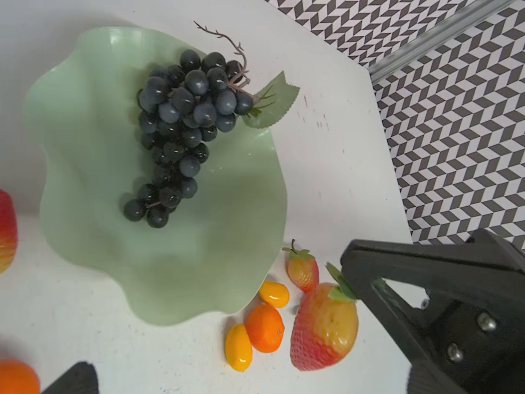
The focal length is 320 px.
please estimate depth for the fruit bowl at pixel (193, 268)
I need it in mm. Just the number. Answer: 277
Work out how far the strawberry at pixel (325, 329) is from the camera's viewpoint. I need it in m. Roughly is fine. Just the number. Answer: 0.18
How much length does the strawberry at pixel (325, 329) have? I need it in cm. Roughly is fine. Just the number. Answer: 5
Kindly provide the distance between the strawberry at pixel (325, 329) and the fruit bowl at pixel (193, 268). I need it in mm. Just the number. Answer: 133
